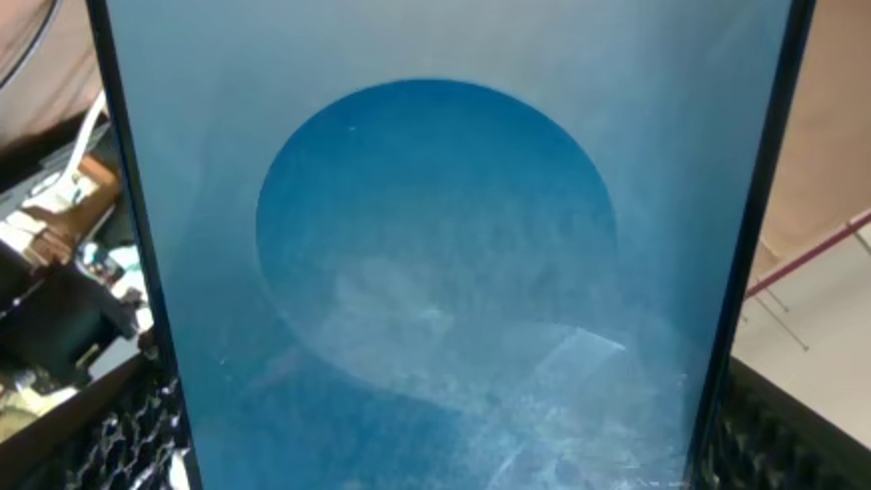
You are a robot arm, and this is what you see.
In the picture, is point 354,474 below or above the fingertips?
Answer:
below
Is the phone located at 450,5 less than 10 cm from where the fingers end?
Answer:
yes
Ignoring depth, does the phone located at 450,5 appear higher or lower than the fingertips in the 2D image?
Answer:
higher
